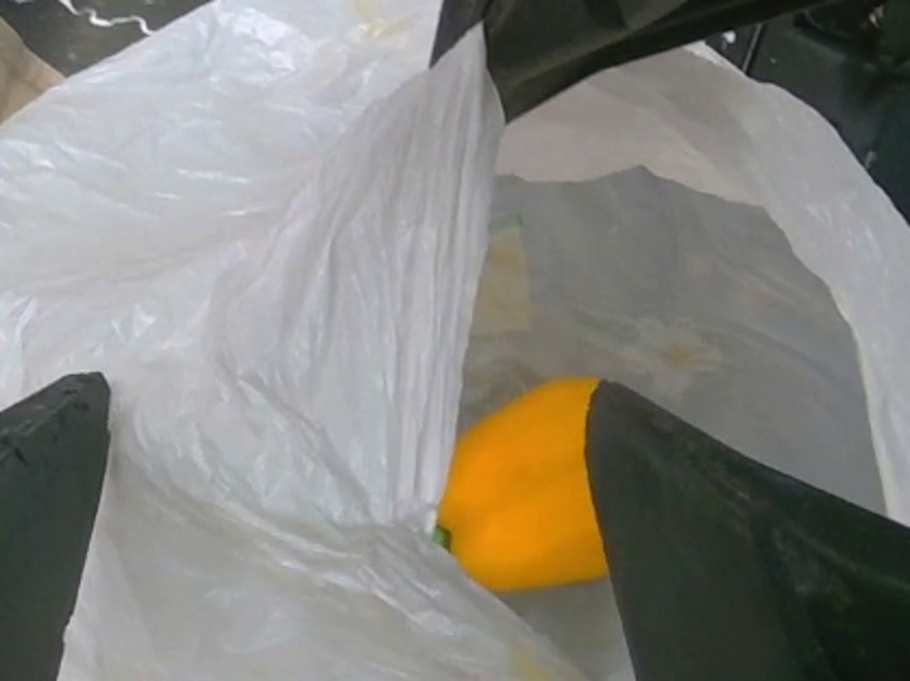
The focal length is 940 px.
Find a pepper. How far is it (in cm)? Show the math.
Location: (523, 488)
Endpoints: (515, 398), (524, 591)
Apparent span = √((524 - 515)² + (591 - 398)²) = 193 px
Physical span ≈ 7.2 cm
Depth = focal length × physical span / apparent span = 940 × 7.2 / 193 = 35.1 cm
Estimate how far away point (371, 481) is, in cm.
12.0
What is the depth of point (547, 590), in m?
0.372
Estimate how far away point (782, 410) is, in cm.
40.3
